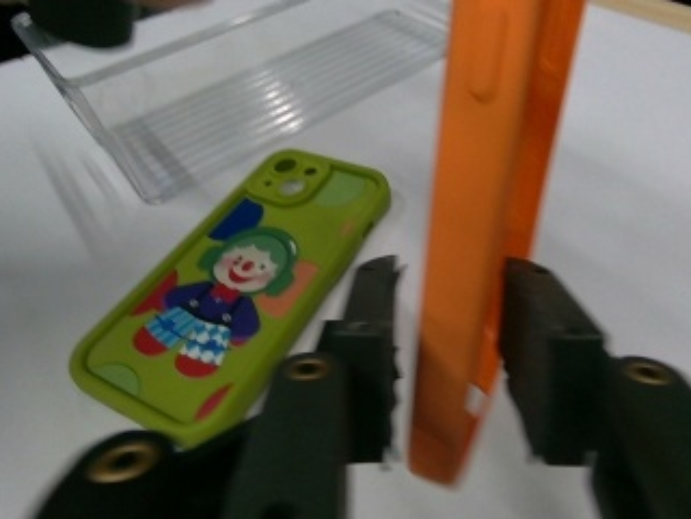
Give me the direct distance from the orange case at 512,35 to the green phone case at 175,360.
169mm.
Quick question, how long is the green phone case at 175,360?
148mm.
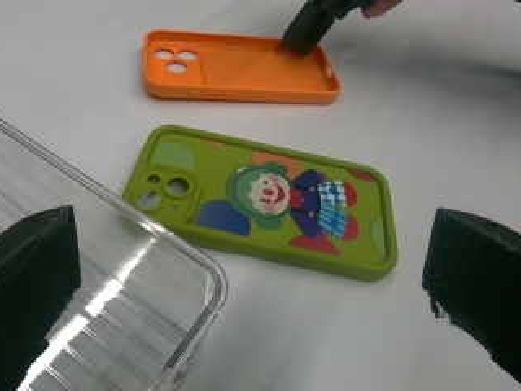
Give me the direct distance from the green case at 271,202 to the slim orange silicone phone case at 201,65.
147mm.
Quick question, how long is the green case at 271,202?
149mm.
